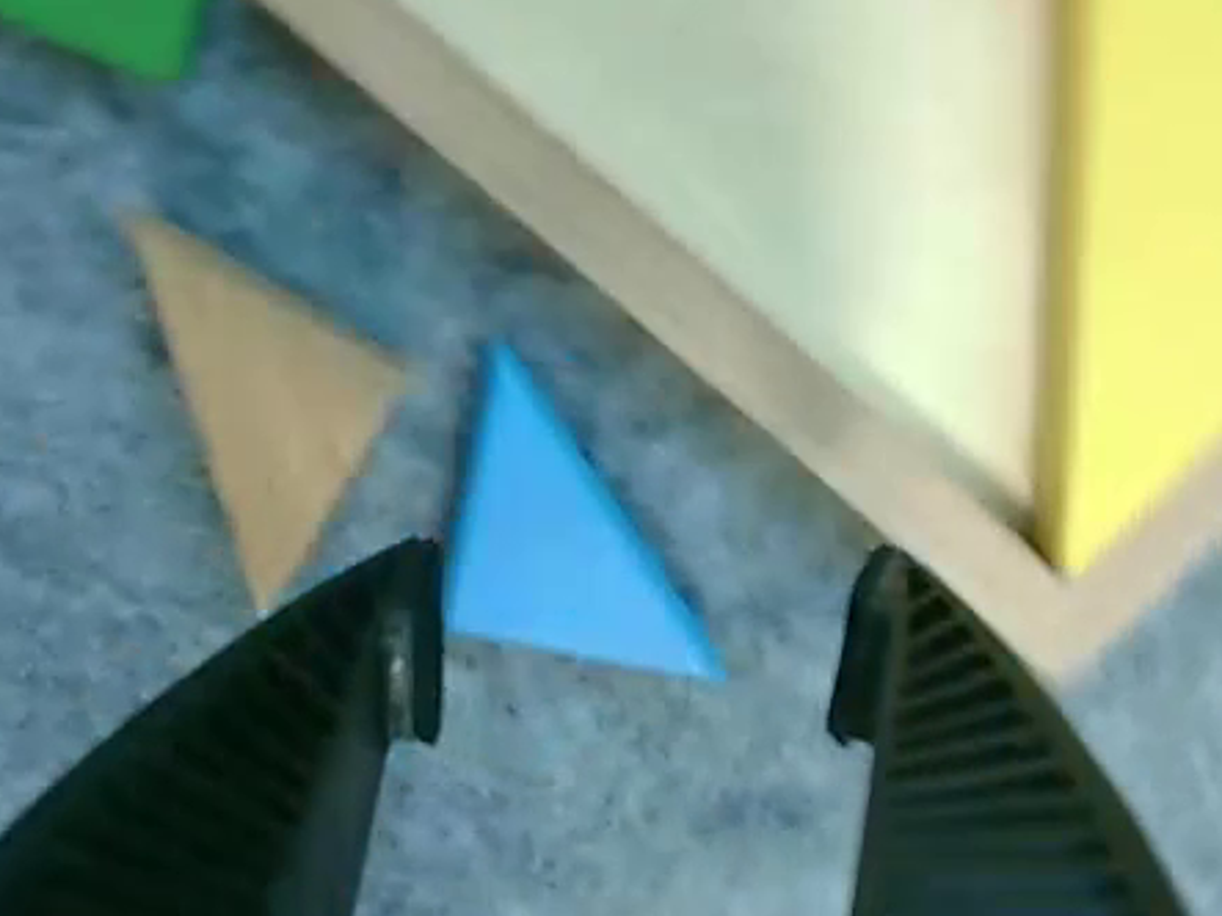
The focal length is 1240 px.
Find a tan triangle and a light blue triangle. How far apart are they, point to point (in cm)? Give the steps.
Tan triangle: at (268, 401), depth ≈ 13.8 cm
Light blue triangle: at (558, 555), depth ≈ 14.3 cm
Difference in the image plane ≈ 3.7 cm
Depth difference = 14.3 - 13.8 = 0.5 cm
Straight-line distance = sqrt(difference in the image plane^2 + depth difference^2) = sqrt(3.7^2 + 0.5^2) = 3.7 cm
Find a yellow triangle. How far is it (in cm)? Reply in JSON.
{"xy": [1209, 205], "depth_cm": 12.9}
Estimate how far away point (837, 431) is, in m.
0.136
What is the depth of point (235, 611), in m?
0.153
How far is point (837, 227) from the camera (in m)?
0.137
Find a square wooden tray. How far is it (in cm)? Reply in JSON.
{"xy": [713, 40], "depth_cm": 13.2}
